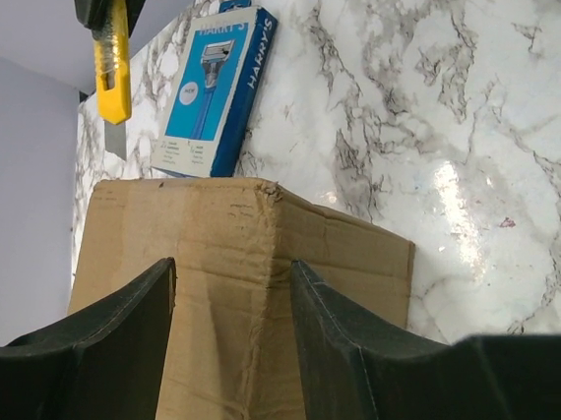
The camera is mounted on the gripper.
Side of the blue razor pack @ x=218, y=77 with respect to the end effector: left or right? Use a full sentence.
Relative to the end effector, the blue razor pack @ x=218, y=77 falls on the left.

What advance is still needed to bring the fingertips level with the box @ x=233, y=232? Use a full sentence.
The box @ x=233, y=232 lies ahead of the gripper tips, along the gripper axis, by 14 mm.

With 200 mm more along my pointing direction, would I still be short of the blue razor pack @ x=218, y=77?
yep

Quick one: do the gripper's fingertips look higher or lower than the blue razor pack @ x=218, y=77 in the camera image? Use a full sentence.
The gripper's fingertips are lower in the camera image.

